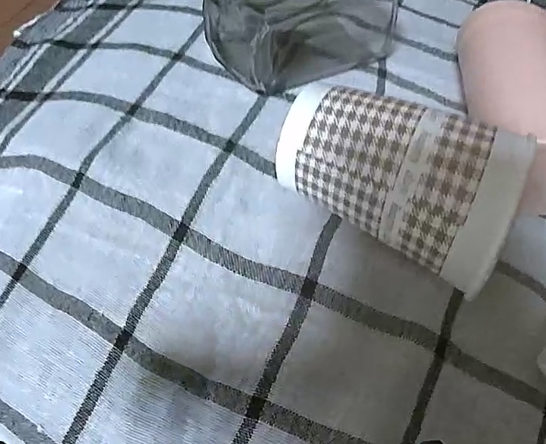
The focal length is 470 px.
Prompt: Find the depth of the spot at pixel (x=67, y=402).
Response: ~0.156 meters

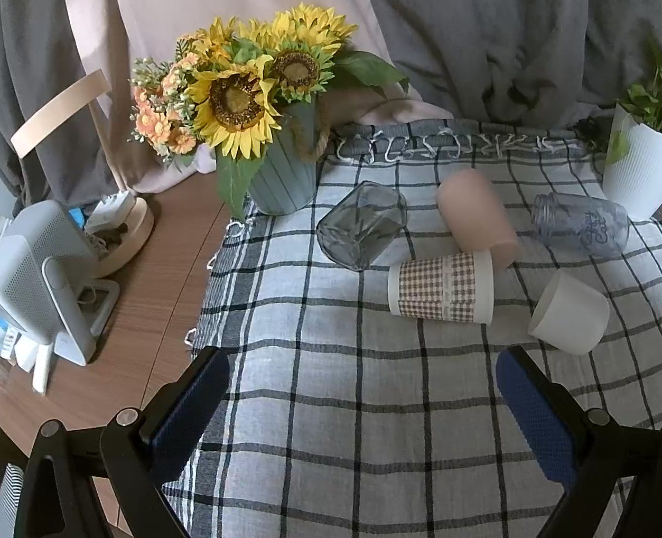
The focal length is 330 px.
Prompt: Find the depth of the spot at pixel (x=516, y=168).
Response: ~0.435 meters

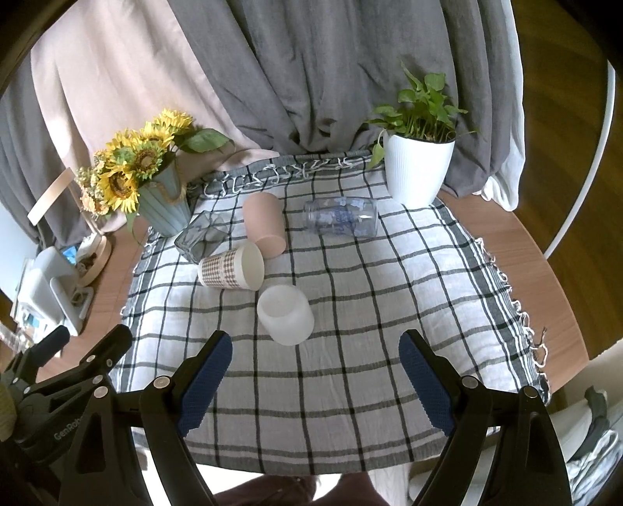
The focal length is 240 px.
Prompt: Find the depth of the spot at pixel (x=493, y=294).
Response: ~0.305 meters

